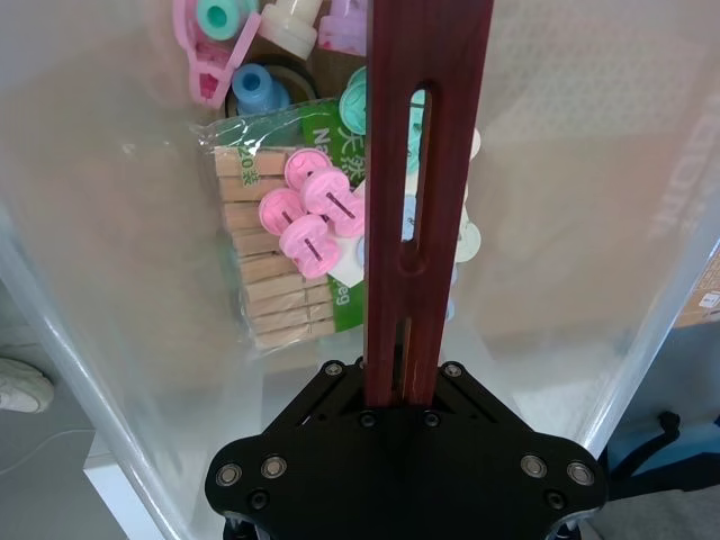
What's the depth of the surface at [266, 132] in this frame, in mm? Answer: about 225 millimetres
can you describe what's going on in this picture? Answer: a black gripper with a dark red slotted bar reaches over a clear plastic bin. inside there's a packet of wooden clothespins with a green label, plus small pink, teal, blue and white plastic pieces. a bit of a white shoe and the floor show outside the bin.
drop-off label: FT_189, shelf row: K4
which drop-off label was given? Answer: FT_189
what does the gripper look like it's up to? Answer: it seems to be reaching into the bin, maybe to pick up or sort the small items.
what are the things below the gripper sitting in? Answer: a big see-through plastic bin
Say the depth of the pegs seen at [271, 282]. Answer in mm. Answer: about 263 millimetres
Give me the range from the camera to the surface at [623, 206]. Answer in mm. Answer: about 344 millimetres
